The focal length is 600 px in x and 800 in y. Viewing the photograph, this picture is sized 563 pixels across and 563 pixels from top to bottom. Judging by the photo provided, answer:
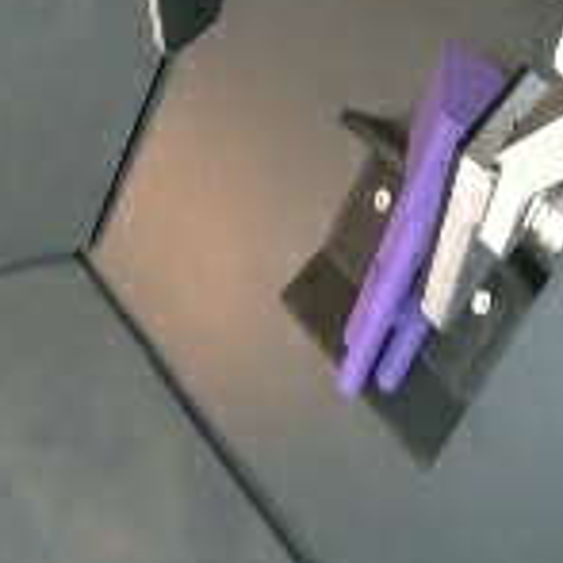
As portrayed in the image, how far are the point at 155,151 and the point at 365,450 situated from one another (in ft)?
0.773

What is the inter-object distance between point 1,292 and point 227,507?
238 millimetres

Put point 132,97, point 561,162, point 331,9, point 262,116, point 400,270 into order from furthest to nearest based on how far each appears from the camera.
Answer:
point 132,97, point 262,116, point 331,9, point 400,270, point 561,162

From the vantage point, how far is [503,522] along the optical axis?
36.7 cm

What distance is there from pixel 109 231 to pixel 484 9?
12.58 inches

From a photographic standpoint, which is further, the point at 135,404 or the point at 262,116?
the point at 135,404

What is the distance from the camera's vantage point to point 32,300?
500 millimetres

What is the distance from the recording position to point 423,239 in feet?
0.917

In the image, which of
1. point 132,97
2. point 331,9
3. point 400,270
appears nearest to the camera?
point 400,270

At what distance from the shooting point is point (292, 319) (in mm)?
425

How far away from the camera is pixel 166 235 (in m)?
0.473

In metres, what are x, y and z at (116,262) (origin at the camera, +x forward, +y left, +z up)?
(0.501, 0.138, 0.012)

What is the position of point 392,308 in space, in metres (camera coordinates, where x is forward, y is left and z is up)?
(0.307, -0.057, -0.010)

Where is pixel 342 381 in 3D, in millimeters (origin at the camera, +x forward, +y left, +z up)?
(347, -35, -43)

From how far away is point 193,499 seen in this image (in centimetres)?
44.3

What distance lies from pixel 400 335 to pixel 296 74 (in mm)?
158

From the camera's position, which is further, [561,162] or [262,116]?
[262,116]

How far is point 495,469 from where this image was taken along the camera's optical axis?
36.7 cm

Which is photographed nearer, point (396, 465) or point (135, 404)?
point (396, 465)

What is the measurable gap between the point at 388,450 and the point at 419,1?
0.710 feet

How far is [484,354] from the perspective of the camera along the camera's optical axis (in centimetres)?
35.7

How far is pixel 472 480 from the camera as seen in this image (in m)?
0.374

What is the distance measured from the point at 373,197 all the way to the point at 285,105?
0.083 m
